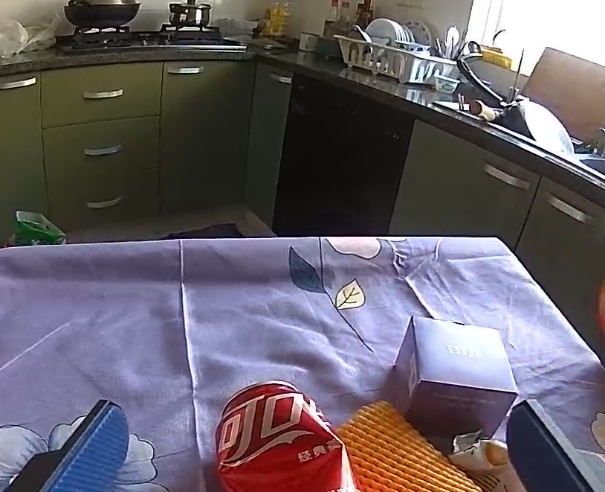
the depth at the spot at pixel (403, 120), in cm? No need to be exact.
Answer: It's roughly 121 cm from the lens.
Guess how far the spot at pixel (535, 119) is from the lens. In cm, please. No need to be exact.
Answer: About 107 cm.
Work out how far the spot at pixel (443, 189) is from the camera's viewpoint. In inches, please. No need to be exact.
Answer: That's 45 in.
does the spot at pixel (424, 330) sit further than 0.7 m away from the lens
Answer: No.
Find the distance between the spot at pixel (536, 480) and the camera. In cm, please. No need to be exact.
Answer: Roughly 8 cm from the viewpoint.
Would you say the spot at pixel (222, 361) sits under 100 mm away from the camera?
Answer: No.
